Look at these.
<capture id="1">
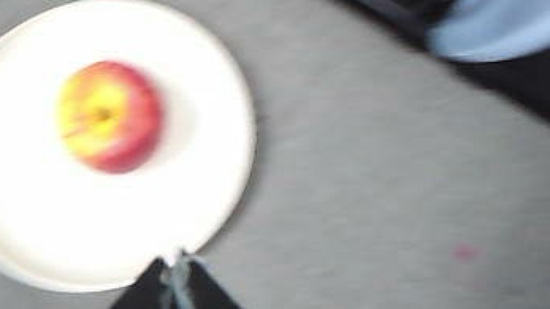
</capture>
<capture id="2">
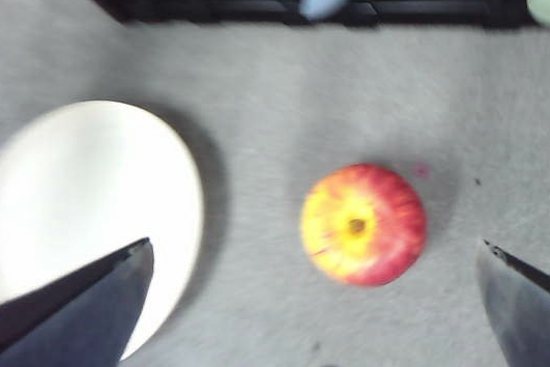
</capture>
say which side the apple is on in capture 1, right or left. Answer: Left.
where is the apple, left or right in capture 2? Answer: Right.
